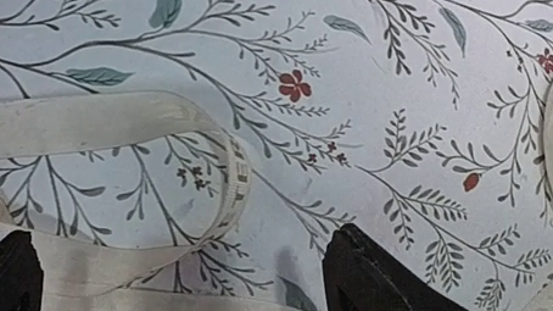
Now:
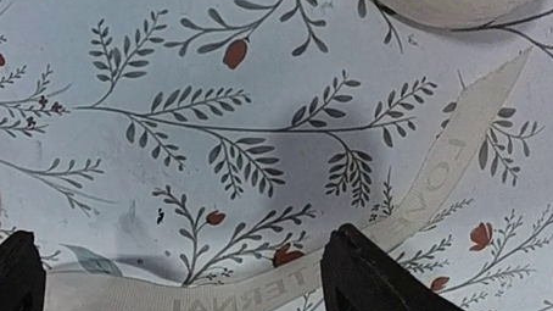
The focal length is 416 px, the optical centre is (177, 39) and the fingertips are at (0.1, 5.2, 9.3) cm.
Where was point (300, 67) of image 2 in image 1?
[498, 209]
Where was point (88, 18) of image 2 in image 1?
[394, 101]
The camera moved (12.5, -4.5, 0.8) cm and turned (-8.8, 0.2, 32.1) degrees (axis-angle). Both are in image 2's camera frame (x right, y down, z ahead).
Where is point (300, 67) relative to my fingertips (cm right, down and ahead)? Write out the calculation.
Same point in image 1: (498, 209)
Lens distortion: too large to triangulate
Depth ≈ 14.4 cm
Right of the camera = (x - centre x) · depth / focal length = (300 - 177) · 14.4 / 416 = 4.3 cm
Down from the camera = (y - centre y) · depth / focal length = (67 - 39) · 14.4 / 416 = 1.0 cm
Offset = (right, down, depth) - fingertips = (4.3, 1.0, 14.4) - (0.1, 5.2, 9.3) = (4.2, -4.2, 5.1) cm
Between the fingers? no
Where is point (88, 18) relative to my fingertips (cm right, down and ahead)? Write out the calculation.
Same point in image 1: (394, 101)
Lens distortion: too large to triangulate
Depth ≈ 15.9 cm
Right of the camera = (x - centre x) · depth / focal length = (88 - 177) · 15.9 / 416 = -3.4 cm
Down from the camera = (y - centre y) · depth / focal length = (18 - 39) · 15.9 / 416 = -0.8 cm
Offset = (right, down, depth) - fingertips = (-3.4, -0.8, 15.9) - (0.1, 5.2, 9.3) = (-3.5, -6.0, 6.6) cm
Between the fingers? no
